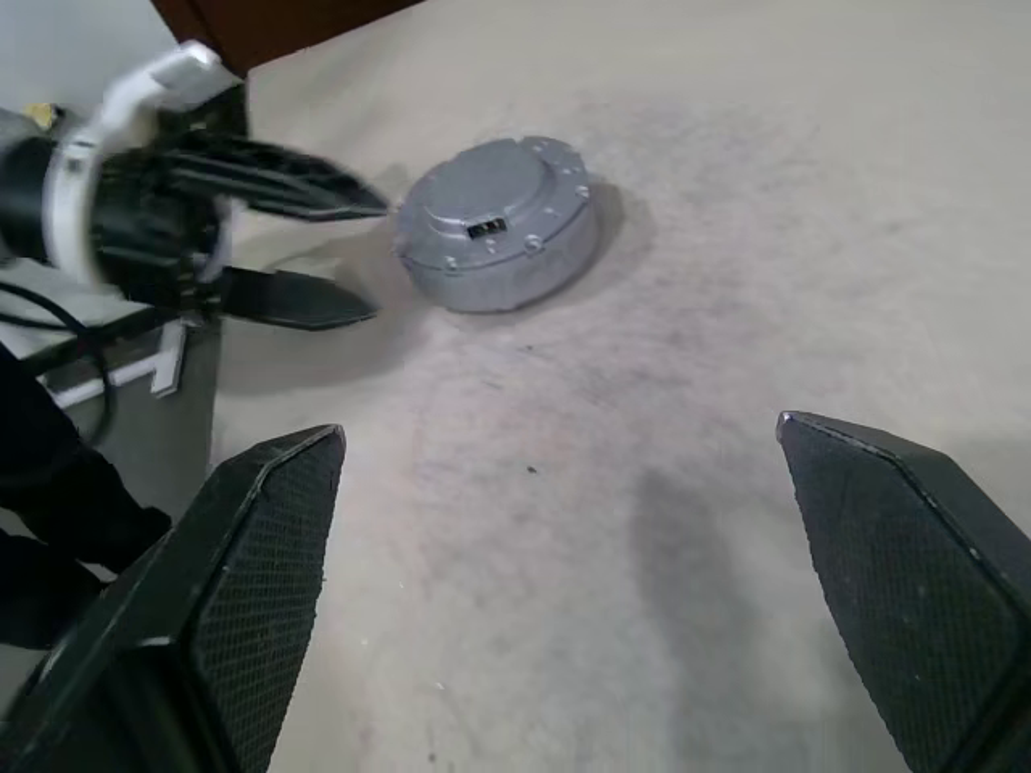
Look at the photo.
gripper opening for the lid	85 mm.
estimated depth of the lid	258 mm.
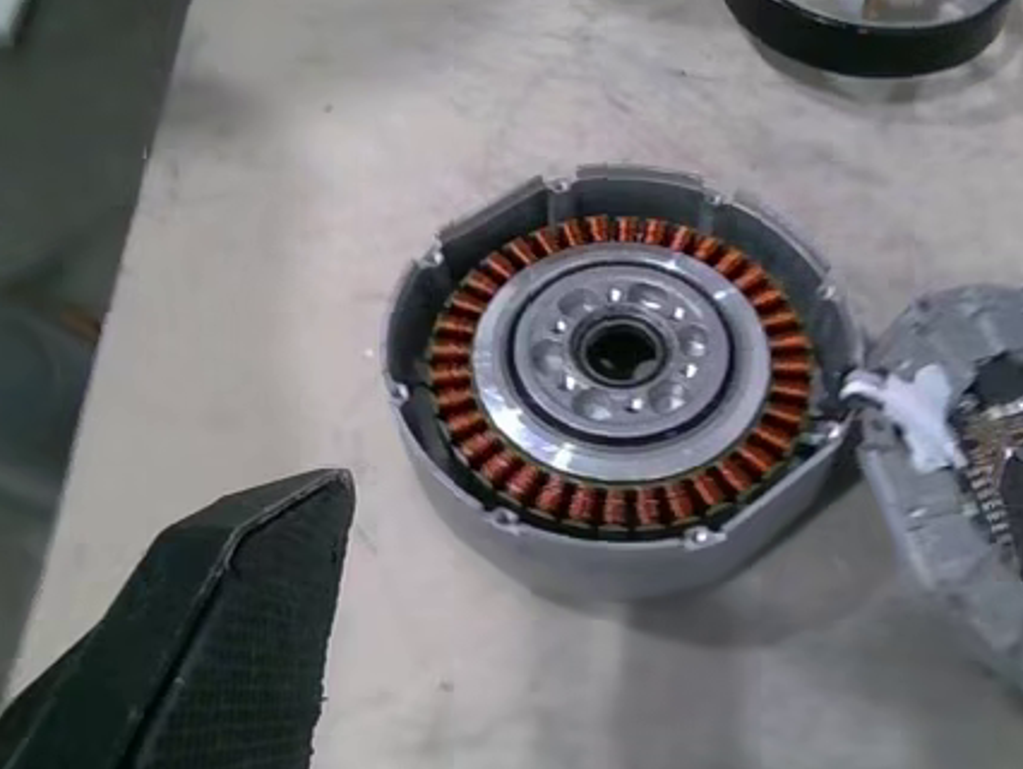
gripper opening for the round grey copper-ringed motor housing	93 mm.
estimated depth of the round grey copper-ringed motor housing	193 mm.
